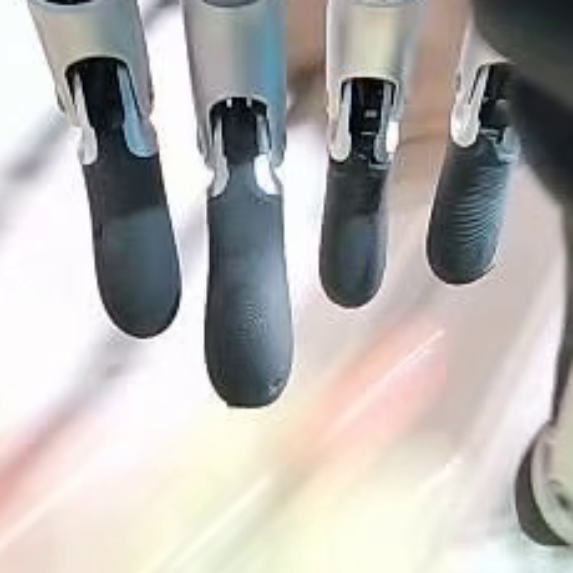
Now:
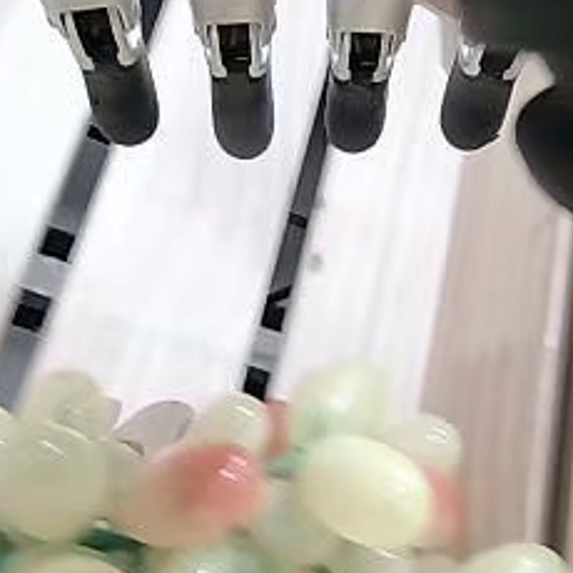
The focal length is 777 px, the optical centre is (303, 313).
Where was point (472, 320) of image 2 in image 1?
[247, 438]
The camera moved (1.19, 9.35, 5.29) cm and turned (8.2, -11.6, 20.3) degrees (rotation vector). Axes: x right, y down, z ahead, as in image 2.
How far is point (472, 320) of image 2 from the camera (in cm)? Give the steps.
Same point in image 1: (247, 438)
Lens distortion: small
Without the rotation = (247, 438) rotated by (-8.2, 11.6, -20.3) degrees = (472, 540)
Disparity in y = 540 - 320 = 220 px
Pixels from centre = 540 - 313 = 227 px
Depth = (focal length * move down - pixels from centre * move ahead) / disparity = (777 * 9.35 - 227 * 5.29) / 220 = (7264.95 - 1200.83) / 220 = 6064.12 / 220 = 27.6 cm
